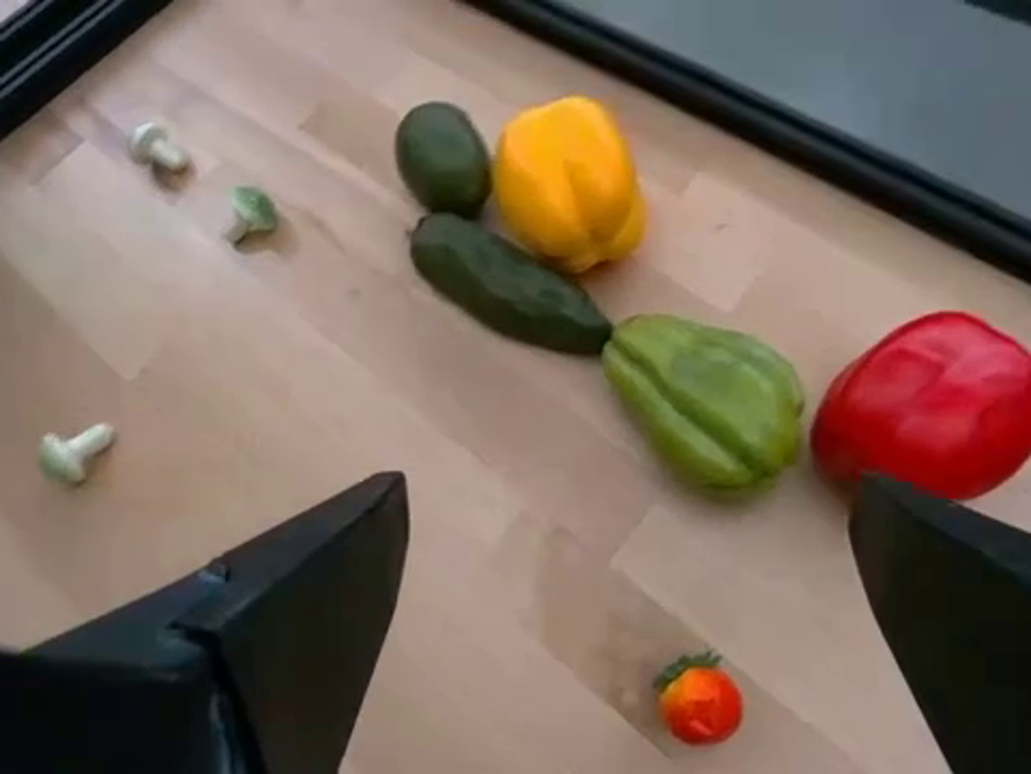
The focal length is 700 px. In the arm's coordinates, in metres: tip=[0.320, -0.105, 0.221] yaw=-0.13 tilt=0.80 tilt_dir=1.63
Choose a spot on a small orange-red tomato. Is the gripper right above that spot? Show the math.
Small orange-red tomato: at (699, 704)
Where the gripper would land: (689, 634)
Offset right in the picture ≈ 0.003 m
Offset up in the picture ≈ -0.029 m
Picture right, in the arm's axes = (cos(yaw), sin(yaw)) = (cos(-0.13), sin(-0.13)) = (0.992, -0.130)
Picture up, in the arm's axes = (-sin(yaw), cos(yaw)) = (0.130, 0.992)
Move = offset right × picture right + offset up × picture up = 0.003 × (0.992, -0.130) + (-0.029) × (0.130, 0.992) = (-0.001, -0.029) m
Target = tip + move = (0.320, -0.105) + (-0.001, -0.029) = (0.319, -0.134) m
Distance to move = √((-0.001)² + (-0.029)²) = 0.029 m
Lined up (within 0.02 m)? 0.029 ≥ 0.02, so no
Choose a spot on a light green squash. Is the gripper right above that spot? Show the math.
Light green squash: at (709, 396)
Where the gripper would land: (689, 634)
Offset right in the picture ≈ 0.017 m
Offset up in the picture ≈ 0.091 m
Picture right, in the arm's axes = (cos(yaw), sin(yaw)) = (cos(-0.13), sin(-0.13)) = (0.992, -0.130)
Picture up, in the arm's axes = (-sin(yaw), cos(yaw)) = (0.130, 0.992)
Move = offset right × picture right + offset up × picture up = 0.017 × (0.992, -0.130) + 0.091 × (0.130, 0.992) = (0.029, 0.088) m
Target = tip + move = (0.320, -0.105) + (0.029, 0.088) = (0.349, -0.017) m
Distance to move = √(0.029² + 0.088²) = 0.093 m
Lined up (within 0.02 m)? 0.093 ≥ 0.02, so no
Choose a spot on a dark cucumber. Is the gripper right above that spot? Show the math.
Dark cucumber: at (507, 280)
Where the gripper would land: (689, 634)
Offset right in the picture ≈ -0.080 m
Offset up in the picture ≈ 0.174 m
Picture right, in the arm's axes = (cos(yaw), sin(yaw)) = (cos(-0.13), sin(-0.13)) = (0.992, -0.130)
Picture up, in the arm's axes = (-sin(yaw), cos(yaw)) = (0.130, 0.992)
Move = offset right × picture right + offset up × picture up = -0.080 × (0.992, -0.130) + 0.174 × (0.130, 0.992) = (-0.057, 0.183) m
Target = tip + move = (0.320, -0.105) + (-0.057, 0.183) = (0.263, 0.078) m
Distance to move = √((-0.057)² + 0.183²) = 0.192 m
Lined up (within 0.02 m)? 0.192 ≥ 0.02, so no
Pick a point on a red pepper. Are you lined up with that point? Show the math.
Red pepper: at (933, 405)
Where the gripper would land: (689, 634)
Offset right in the picture ≈ 0.103 m
Offset up in the picture ≈ 0.079 m
Picture right, in the arm's axes = (cos(yaw), sin(yaw)) = (cos(-0.13), sin(-0.13)) = (0.992, -0.130)
Picture up, in the arm's axes = (-sin(yaw), cos(yaw)) = (0.130, 0.992)
Move = offset right × picture right + offset up × picture up = 0.103 × (0.992, -0.130) + 0.079 × (0.130, 0.992) = (0.112, 0.065) m
Target = tip + move = (0.320, -0.105) + (0.112, 0.065) = (0.432, -0.040) m
Distance to move = √(0.112² + 0.065²) = 0.129 m
Lined up (within 0.02 m)? 0.129 ≥ 0.02, so no
